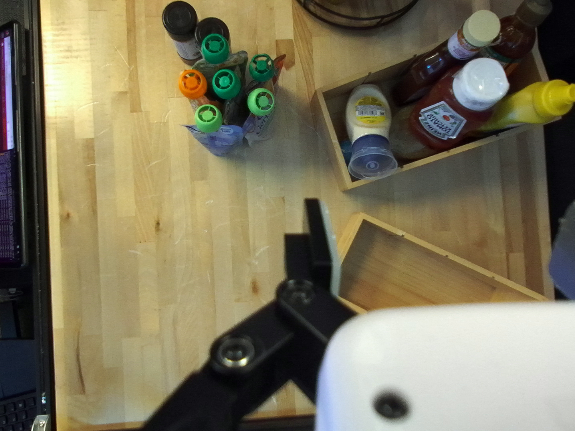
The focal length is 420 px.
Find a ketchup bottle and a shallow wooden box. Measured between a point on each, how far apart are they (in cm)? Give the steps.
Ketchup bottle: pixel (431, 125), depth ≈ 54.5 cm
Shallow wooden box: pixel (330, 96), depth ≈ 60.7 cm
Gap across the image ≈ 13.4 cm
Depth gap = 60.7 − 54.5 = 6.2 cm
Distance = √(gap across the image² + depth gap²) = √(13.4² + 6.2²) = 14.8 cm
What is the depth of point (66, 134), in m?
0.630
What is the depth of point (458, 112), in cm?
49.0
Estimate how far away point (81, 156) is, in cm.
63.0
